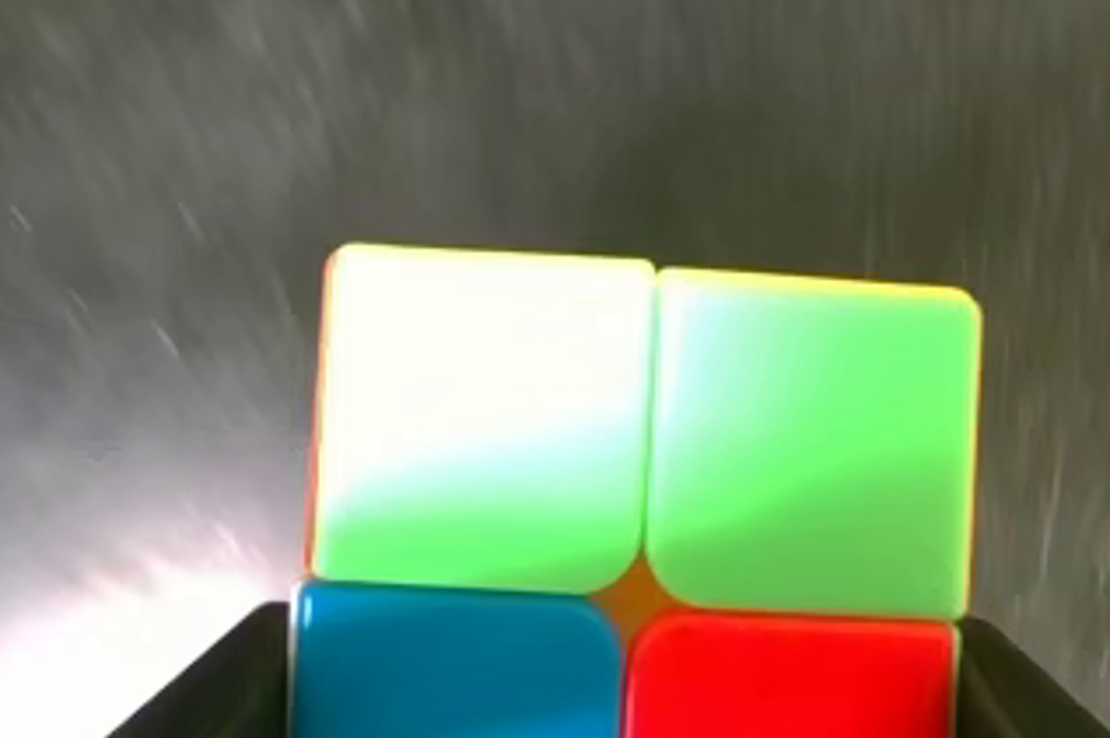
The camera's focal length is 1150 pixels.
* **the puzzle cube at (635, 466) measured width:** 2.4 centimeters.
* **sensor-to-puzzle cube at (635, 466) distance:** 8.4 centimeters.
